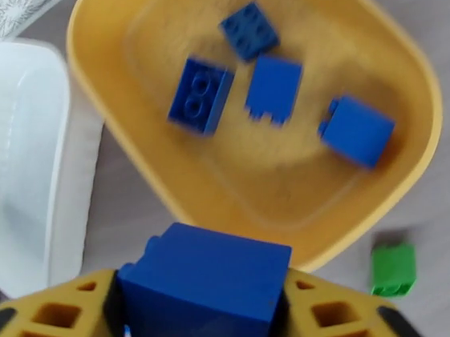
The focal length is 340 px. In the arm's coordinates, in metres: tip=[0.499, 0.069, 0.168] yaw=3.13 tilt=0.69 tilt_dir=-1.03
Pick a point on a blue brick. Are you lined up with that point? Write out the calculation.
Blue brick: at (204, 302)
Where the gripper would land, going straight down: (209, 287)
Error right in the image ~ 0.008 m
Error up in the image ~ 0.005 m (measured parallel to the ground, though from here the point appears below the landing spot)
Image right, in the arm's axes = (cos(yaw), sin(yaw)) = (cos(3.13), sin(3.13)) = (-1.000, 0.012)
Image up, in the arm's axes = (-sin(yaw), cos(yaw)) = (-0.012, -1.000)
Move = error right * image right + error up * image up = 0.008 * (-1.000, 0.012) + 0.005 * (-0.012, -1.000) = (-0.008, -0.005) m
Goal = tip + move = (0.499, 0.069) + (-0.008, -0.005) = (0.491, 0.064) m
Length of the move = sqrt((-0.008)**2 + (-0.005)**2) = 0.009 m
Lined up (within 0.02 m)? 0.009 < 0.02, so yes
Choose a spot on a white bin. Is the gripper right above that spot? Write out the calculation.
White bin: at (12, 114)
Where the gripper would land, going straight down: (209, 287)
Error right in the image ~ -0.295 m
Error up in the image ~ 0.081 m
Image right, in the arm's axes = (cos(yaw), sin(yaw)) = (cos(3.13), sin(3.13)) = (-1.000, 0.012)
Image up, in the arm's axes = (-sin(yaw), cos(yaw)) = (-0.012, -1.000)
Move = error right * image right + error up * image up = -0.295 * (-1.000, 0.012) + 0.081 * (-0.012, -1.000) = (0.294, -0.085) m
Goal = tip + move = (0.499, 0.069) + (0.294, -0.085) = (0.793, -0.016) m
Length of the move = sqrt(0.294**2 + (-0.085)**2) = 0.306 m
Lined up (within 0.02 m)? 0.306 >= 0.02, so no
